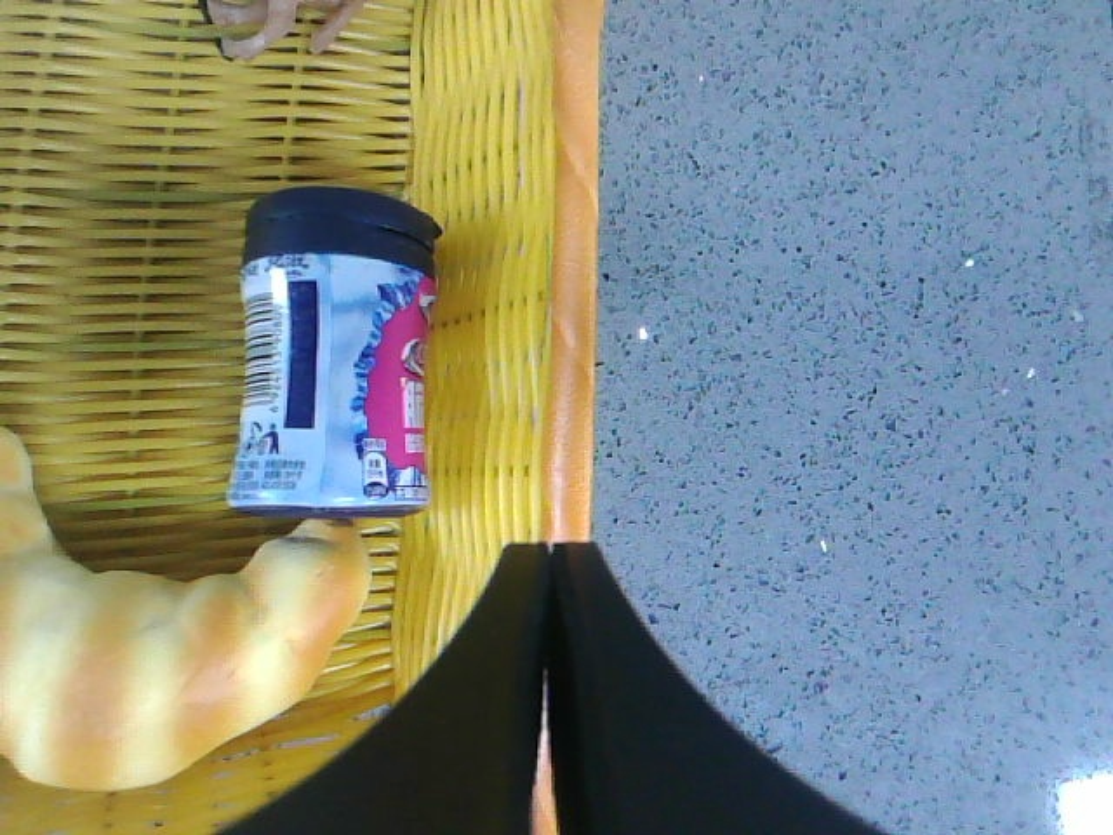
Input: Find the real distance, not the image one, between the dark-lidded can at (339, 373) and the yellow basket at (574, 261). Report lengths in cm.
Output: 6.2 cm
